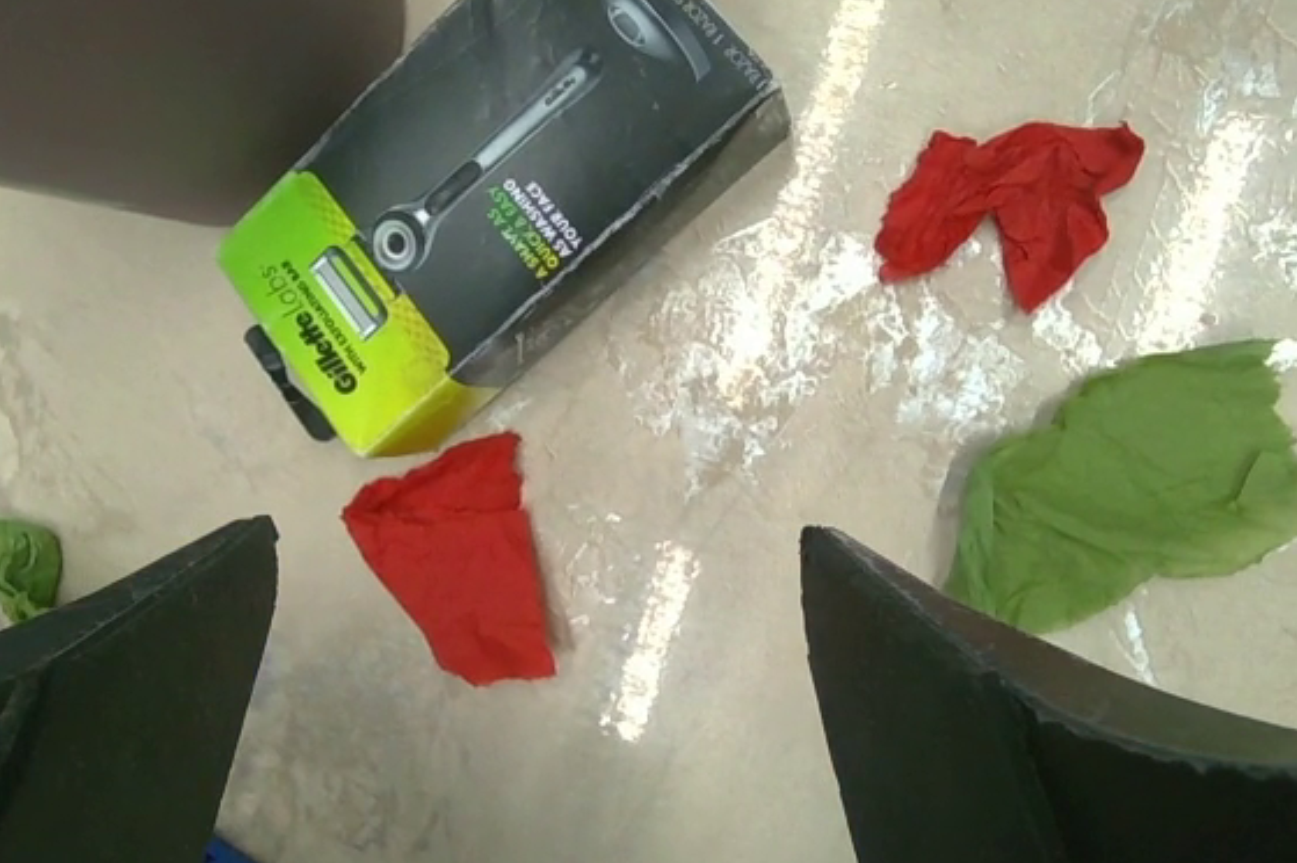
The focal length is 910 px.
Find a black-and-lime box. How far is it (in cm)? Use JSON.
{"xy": [581, 103], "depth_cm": 28.7}
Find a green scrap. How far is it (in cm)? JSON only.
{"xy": [1163, 474], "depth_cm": 27.8}
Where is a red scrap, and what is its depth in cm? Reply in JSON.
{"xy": [442, 532], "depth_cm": 34.1}
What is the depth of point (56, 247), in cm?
41.0
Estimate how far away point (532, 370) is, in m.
0.344
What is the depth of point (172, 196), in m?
0.316
